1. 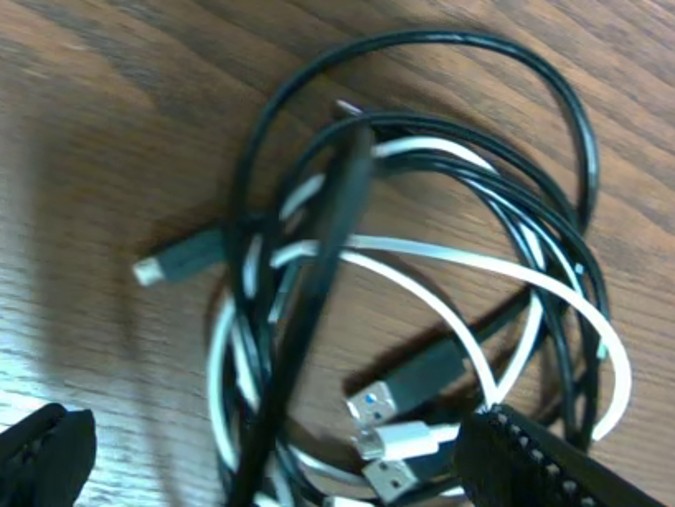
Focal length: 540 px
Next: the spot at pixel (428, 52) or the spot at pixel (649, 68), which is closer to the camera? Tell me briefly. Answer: Should be the spot at pixel (428, 52).
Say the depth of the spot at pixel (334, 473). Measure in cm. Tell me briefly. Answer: Approximately 17.0 centimetres.
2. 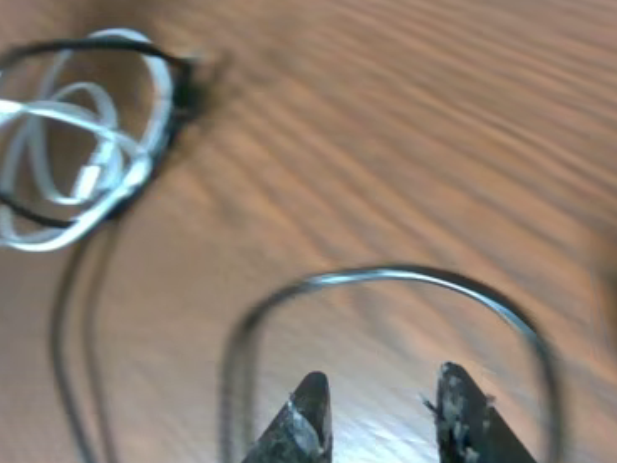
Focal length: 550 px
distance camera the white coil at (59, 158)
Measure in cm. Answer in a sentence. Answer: That's 31.2 centimetres.
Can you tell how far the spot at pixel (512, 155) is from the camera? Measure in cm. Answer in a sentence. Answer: It's about 18.9 centimetres away.
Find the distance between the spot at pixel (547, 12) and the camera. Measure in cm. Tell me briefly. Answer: Depth: 19.7 centimetres.
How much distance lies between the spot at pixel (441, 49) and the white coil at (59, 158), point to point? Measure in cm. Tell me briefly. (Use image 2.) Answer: Approximately 21.4 centimetres.
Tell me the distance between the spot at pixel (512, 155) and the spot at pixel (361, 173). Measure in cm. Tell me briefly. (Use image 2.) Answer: About 5.9 centimetres apart.
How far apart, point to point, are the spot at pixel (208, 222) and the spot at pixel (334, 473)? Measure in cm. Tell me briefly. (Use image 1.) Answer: Roughly 8.8 centimetres in a straight line.
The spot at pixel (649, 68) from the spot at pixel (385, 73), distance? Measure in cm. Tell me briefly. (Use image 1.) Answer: Around 10.5 centimetres.
